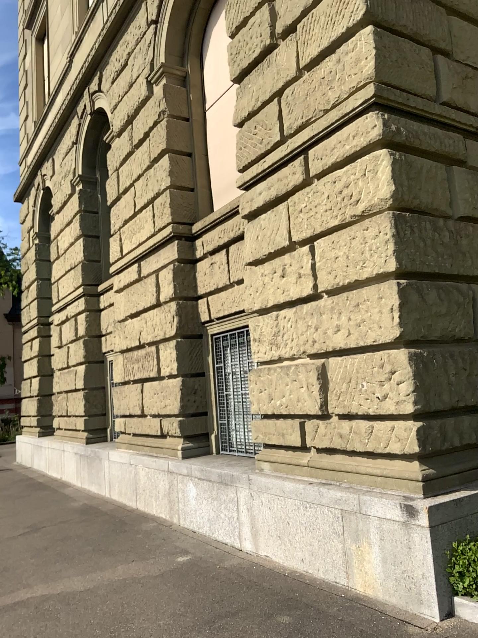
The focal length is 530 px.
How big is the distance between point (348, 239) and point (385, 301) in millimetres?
614

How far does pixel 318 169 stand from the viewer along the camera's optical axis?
4551mm

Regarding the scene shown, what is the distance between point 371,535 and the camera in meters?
3.72

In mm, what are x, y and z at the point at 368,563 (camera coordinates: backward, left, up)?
(-3715, -910, -1749)

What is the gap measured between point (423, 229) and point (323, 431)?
180cm

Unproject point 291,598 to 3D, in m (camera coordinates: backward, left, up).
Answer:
(-3.66, -0.37, -1.96)

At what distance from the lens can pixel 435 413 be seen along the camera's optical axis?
3.91 meters

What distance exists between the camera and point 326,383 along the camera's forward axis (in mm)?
4312

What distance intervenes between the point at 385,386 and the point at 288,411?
1129 millimetres

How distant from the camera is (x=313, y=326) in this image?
4.47 meters

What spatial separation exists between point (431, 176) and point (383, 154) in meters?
0.55

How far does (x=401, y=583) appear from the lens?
3.42 m

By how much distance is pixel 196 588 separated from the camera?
4055 mm

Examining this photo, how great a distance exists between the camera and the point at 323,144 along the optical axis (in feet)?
15.0

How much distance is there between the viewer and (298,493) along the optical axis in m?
4.32

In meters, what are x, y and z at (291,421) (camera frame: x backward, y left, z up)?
(-4.68, -0.47, -0.96)
